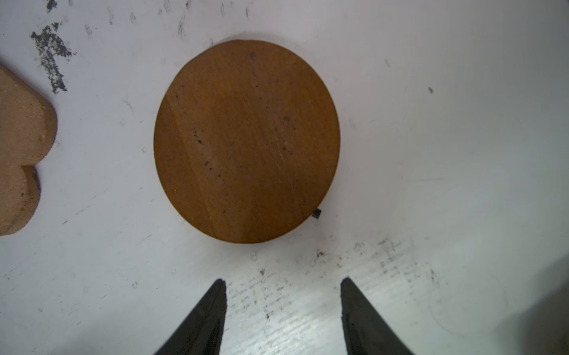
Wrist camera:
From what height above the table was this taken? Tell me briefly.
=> It's 122mm up.
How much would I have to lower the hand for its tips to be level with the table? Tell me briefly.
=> The tips are 27mm up.
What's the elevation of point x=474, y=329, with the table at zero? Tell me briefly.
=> It's 0mm up.
